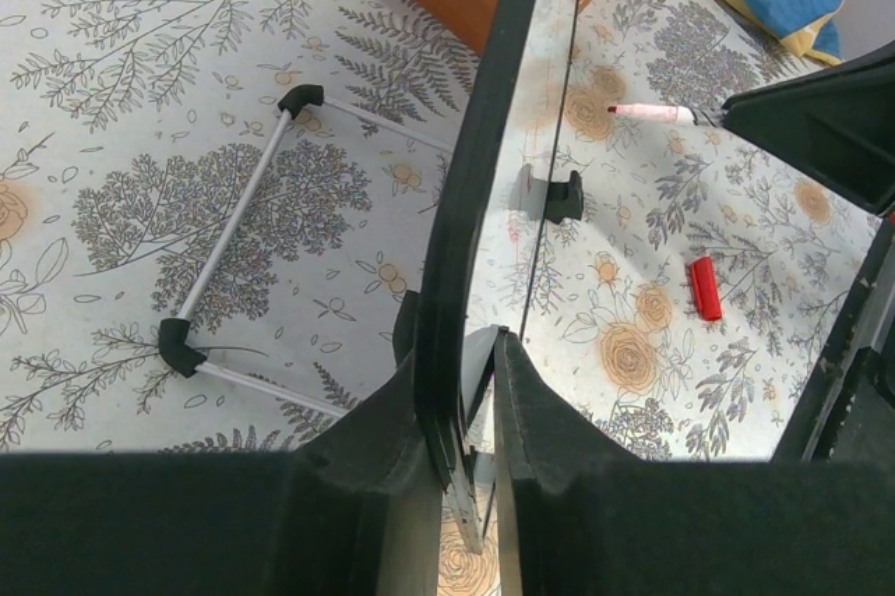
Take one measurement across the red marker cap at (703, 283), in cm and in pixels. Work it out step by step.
True size ≈ 3.9 cm
Edges: (699, 259), (711, 319)
Size in pixels = √((711 − 699)² + (319 − 259)²) = 61 px
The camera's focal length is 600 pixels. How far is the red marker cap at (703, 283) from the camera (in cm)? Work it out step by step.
Distance = focal length × true size ÷ size in pixels = 600 × 3.9 ÷ 61 = 38.4 cm
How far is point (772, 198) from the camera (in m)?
0.46
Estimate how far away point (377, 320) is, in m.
0.28
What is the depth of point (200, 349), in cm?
24.6
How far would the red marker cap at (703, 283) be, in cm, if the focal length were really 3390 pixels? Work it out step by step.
Distance = focal length × true size ÷ size in pixels = 3390 × 3.9 ÷ 61 = 216.7 cm
